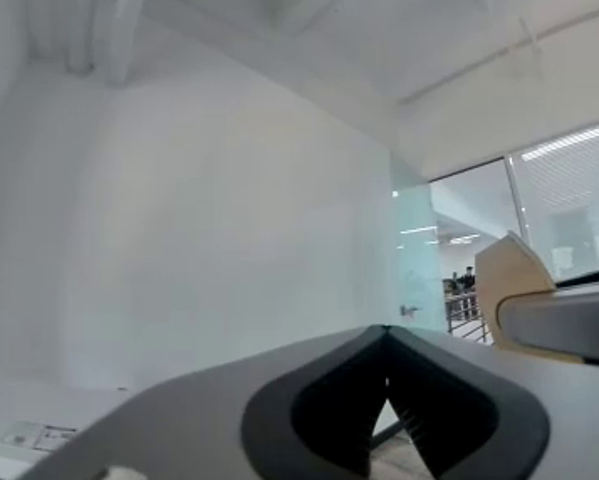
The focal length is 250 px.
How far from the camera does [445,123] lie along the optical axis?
1851mm

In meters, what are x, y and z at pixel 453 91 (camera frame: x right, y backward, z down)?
(1.314, -1.723, -1.343)

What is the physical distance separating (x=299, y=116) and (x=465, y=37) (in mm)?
1539

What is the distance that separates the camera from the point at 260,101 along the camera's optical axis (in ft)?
3.692

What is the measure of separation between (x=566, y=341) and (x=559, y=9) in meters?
2.432

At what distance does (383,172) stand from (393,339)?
1.674 m

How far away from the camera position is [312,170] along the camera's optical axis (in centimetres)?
129.2

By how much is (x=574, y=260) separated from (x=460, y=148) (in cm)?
131.9

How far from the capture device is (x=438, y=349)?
0.079 meters

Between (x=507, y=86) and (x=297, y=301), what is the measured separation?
2244 mm

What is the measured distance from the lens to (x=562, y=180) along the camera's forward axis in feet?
3.637

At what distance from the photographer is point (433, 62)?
63.38 inches

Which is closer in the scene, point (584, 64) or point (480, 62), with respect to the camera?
point (584, 64)

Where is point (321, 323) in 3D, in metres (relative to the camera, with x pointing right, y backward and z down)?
(0.097, -1.280, 0.419)

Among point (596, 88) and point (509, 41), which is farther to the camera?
point (509, 41)

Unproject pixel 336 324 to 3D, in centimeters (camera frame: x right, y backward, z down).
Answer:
(17.9, -133.1, 45.2)

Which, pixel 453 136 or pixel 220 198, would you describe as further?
pixel 453 136

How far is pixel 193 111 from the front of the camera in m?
0.963

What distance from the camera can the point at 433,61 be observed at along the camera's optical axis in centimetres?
159.4

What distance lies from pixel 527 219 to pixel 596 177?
60.5 cm

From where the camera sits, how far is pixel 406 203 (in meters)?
1.718
